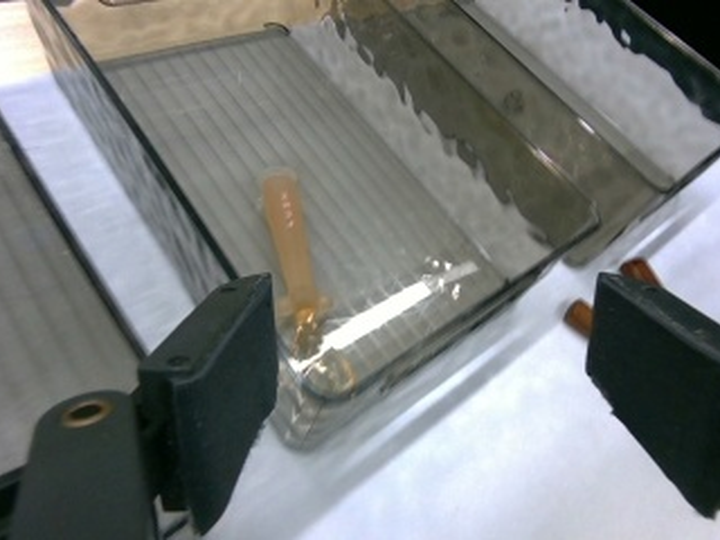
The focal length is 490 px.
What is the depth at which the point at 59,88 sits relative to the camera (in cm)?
27.7

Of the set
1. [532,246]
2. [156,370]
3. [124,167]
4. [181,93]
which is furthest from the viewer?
[181,93]

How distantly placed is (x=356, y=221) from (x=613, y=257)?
17.0 cm

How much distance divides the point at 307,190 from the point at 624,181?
0.554ft

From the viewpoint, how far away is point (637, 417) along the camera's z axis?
0.274 feet

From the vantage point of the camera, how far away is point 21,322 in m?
0.208

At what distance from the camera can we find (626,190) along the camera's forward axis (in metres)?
0.240

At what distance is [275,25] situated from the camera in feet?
1.125

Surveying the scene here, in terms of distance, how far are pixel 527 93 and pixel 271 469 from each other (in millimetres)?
227

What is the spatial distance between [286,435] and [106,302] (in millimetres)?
99

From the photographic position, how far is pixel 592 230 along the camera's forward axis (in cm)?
20.2

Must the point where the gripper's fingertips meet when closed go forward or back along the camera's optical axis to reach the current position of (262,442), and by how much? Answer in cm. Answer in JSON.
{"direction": "forward", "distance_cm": 9.2}

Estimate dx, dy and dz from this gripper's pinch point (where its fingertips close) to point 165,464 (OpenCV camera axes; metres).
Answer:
(-0.045, 0.019, -0.043)

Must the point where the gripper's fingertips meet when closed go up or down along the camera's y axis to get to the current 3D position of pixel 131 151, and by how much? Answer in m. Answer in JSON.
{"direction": "up", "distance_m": 0.054}

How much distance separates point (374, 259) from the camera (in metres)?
0.263

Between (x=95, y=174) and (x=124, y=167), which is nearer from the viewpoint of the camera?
(x=124, y=167)

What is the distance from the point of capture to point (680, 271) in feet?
1.026

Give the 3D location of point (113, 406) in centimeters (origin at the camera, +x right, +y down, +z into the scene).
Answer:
(-3.3, 1.8, 6.7)

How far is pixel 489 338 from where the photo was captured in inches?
9.99

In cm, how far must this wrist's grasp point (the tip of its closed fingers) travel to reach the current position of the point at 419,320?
13.8

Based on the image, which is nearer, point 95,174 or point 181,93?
point 95,174

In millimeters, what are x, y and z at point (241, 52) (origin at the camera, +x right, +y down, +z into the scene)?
(-77, -143, 327)

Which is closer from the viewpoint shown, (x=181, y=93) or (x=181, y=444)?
(x=181, y=444)

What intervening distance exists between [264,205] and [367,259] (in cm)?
6.1

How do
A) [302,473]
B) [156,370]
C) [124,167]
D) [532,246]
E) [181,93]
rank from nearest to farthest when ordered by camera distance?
[156,370] → [302,473] → [124,167] → [532,246] → [181,93]

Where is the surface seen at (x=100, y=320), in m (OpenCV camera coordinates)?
(-0.110, 0.021, 0.214)

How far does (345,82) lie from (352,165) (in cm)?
6.6
